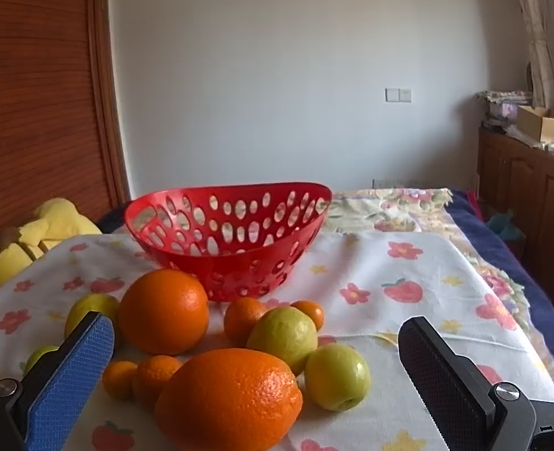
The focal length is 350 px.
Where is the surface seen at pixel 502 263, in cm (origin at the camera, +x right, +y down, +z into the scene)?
(69.8, 12.1, 89.8)

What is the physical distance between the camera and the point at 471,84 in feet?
6.096

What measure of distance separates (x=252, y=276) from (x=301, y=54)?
6.436 ft

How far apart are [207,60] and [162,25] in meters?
0.427

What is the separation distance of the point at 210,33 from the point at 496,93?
6.014 ft

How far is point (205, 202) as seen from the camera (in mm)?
501

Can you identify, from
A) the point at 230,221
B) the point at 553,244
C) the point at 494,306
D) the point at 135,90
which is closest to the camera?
the point at 494,306

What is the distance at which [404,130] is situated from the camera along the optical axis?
2.051 metres

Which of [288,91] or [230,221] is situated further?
[288,91]

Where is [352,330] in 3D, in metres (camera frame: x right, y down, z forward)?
(0.075, 0.103, 0.324)

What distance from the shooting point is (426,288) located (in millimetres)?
381

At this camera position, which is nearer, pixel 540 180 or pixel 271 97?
pixel 540 180

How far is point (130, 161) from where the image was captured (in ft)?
7.771

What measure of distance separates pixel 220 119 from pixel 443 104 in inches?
57.80

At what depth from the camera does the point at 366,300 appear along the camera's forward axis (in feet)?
1.215

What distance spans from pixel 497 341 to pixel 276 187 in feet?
1.168

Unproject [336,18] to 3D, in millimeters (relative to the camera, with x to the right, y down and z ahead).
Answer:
(383, -1265, 1832)

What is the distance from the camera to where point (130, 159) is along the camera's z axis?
7.756 ft

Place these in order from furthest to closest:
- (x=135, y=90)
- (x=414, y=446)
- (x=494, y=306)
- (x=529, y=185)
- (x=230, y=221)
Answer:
(x=135, y=90)
(x=529, y=185)
(x=230, y=221)
(x=494, y=306)
(x=414, y=446)

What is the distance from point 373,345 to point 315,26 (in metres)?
2.059

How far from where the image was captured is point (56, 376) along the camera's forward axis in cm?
6.8

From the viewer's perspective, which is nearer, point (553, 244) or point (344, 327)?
point (344, 327)

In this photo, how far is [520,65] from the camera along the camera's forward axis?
5.666 feet
